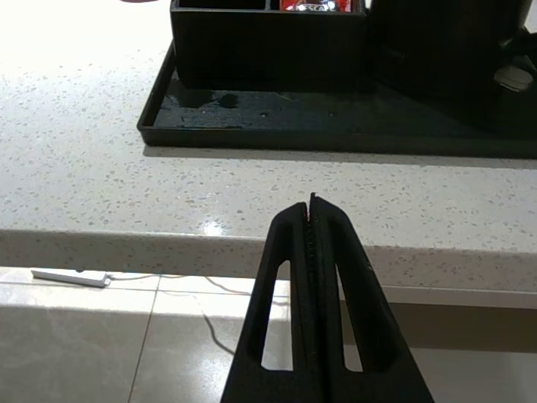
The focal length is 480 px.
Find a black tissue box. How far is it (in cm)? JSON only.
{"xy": [249, 46], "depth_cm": 40.3}
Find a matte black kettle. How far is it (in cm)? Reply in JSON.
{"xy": [450, 9], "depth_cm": 37.1}
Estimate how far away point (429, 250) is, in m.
0.295
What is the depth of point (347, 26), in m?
0.390
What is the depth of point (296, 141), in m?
0.355
